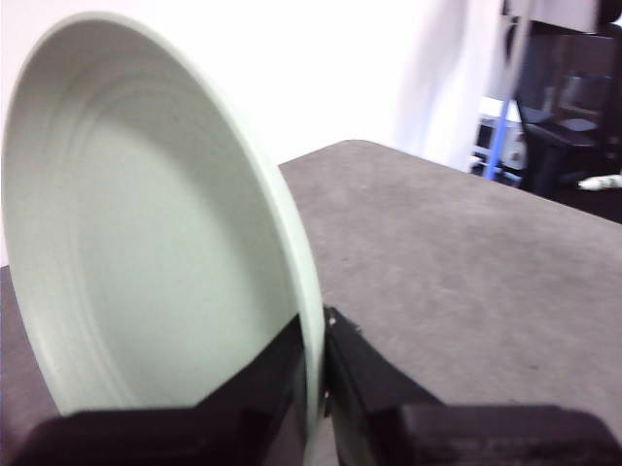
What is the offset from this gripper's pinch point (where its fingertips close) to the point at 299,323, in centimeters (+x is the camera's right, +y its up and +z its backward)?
(-0.5, 0.3, 1.5)

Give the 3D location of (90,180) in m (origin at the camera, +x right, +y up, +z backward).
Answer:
(-0.095, 0.023, -0.185)

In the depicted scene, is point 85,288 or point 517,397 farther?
point 517,397

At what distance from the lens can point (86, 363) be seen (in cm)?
20.3

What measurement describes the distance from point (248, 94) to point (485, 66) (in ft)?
3.05

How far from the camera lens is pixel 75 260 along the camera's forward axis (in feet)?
0.66

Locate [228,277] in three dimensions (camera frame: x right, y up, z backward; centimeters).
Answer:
(-3.2, -1.5, -15.6)

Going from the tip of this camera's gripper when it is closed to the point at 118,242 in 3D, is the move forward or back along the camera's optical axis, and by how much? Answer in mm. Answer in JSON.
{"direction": "forward", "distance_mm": 52}

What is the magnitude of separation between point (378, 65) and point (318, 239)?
0.52 meters

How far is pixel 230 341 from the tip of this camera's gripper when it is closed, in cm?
4.3

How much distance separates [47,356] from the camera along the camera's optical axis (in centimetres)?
20.2

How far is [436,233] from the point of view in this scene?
0.65 metres

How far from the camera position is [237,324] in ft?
0.52

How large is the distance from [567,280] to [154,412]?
0.60 m

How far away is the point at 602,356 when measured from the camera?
0.45m

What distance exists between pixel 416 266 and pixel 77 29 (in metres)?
0.49

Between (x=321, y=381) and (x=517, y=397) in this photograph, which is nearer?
(x=321, y=381)

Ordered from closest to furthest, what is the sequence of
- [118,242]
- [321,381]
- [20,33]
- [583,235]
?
[321,381], [118,242], [20,33], [583,235]

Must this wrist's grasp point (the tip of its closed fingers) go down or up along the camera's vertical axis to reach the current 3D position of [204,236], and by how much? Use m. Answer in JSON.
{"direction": "up", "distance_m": 0.026}

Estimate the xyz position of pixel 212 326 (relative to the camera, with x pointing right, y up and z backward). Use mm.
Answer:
(-39, -34, -164)

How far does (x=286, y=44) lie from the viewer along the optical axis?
2.485ft

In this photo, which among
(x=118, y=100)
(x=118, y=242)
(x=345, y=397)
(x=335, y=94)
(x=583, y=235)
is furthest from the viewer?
(x=335, y=94)

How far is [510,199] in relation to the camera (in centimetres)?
74.0

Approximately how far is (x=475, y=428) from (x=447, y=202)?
2.312 feet

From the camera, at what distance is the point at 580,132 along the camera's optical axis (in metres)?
1.22

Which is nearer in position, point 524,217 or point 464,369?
point 464,369

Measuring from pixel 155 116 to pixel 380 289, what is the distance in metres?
0.42
